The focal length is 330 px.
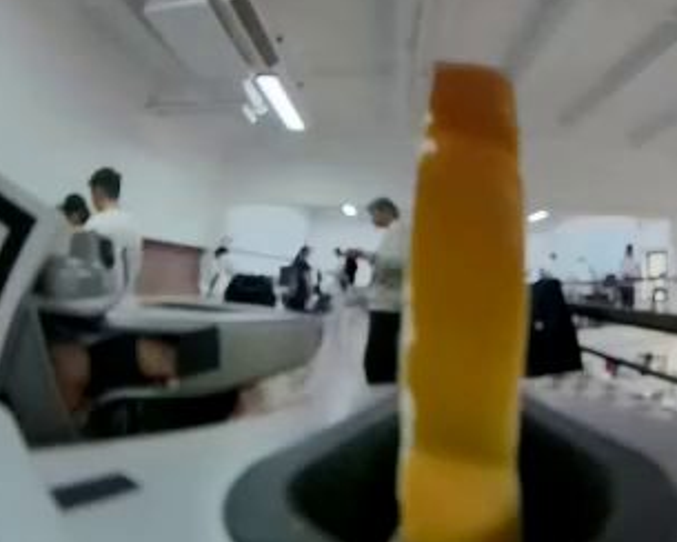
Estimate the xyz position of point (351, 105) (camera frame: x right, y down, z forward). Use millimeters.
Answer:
(82, -2121, 4072)

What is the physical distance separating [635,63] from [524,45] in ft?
4.376

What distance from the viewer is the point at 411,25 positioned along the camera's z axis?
2304 millimetres

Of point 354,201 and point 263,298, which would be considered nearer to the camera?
point 263,298

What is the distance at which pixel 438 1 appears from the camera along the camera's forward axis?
1.985 m

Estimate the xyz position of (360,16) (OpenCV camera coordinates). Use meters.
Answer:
(0.054, -2.205, 2.483)

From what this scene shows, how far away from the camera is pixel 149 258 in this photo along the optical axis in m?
3.844

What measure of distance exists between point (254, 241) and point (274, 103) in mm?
2484

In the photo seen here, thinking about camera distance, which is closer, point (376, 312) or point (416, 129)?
point (376, 312)

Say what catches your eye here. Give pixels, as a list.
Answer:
- bread slice [462,329]

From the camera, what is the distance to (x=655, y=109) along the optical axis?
2757mm

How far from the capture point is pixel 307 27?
271.3 cm

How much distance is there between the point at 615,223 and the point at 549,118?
2.100m

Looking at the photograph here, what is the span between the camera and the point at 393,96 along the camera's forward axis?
3.697 metres

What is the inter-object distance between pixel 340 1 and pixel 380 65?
967mm

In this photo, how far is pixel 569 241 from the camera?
4.328 metres

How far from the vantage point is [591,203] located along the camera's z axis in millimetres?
3957
